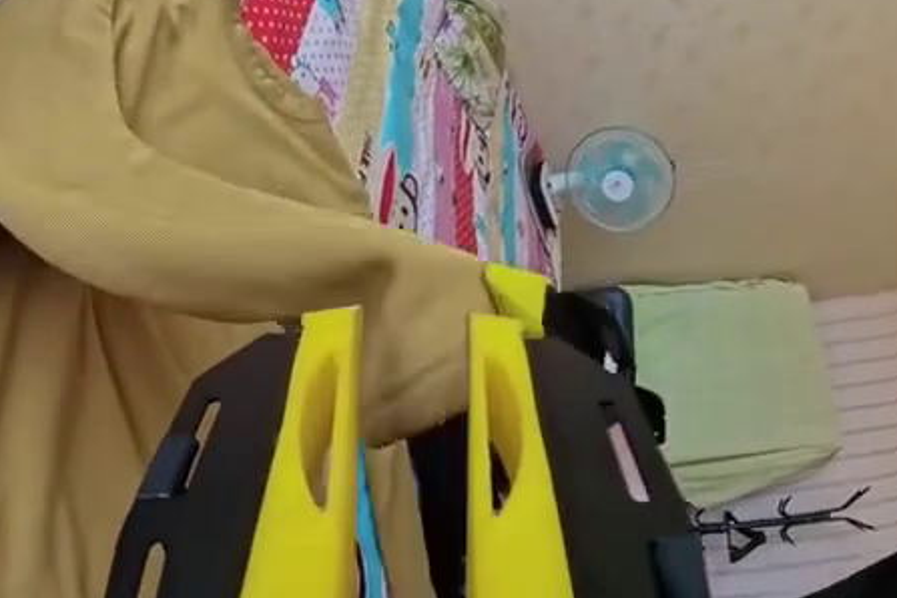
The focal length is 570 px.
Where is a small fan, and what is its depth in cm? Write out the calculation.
Pixel: (617, 179)
Edge pixels: (577, 144), (650, 222)
Size in pixels = sqrt((650 - 577)^2 + (222 - 144)^2) = 107 px
True size ≈ 32.2 cm
Distance from the camera = focal length * true size / size in pixels = 570 * 32.2 / 107 = 171.5 cm
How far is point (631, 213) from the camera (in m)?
1.634
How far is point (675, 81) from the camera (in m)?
1.540
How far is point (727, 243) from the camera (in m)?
2.164
